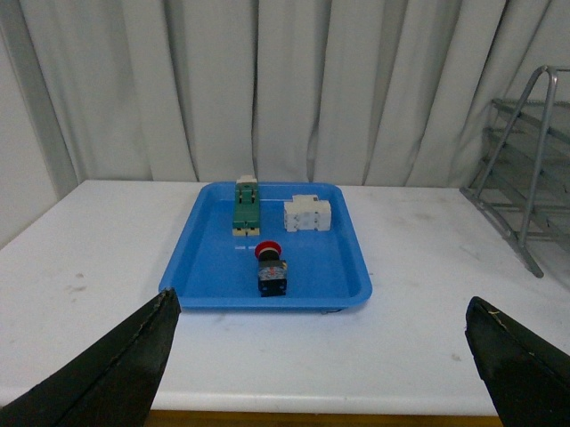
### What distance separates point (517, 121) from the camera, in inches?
The camera is 24.8 in from point (517, 121).

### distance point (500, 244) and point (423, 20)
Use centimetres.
I get 38.9 cm.

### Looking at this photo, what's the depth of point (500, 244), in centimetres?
I'd estimate 58.4 cm.

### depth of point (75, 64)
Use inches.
It's roughly 24.5 in from the lens.

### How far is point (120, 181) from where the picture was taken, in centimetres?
Somewhere near 76.9 cm.

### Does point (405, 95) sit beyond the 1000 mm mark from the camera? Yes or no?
no

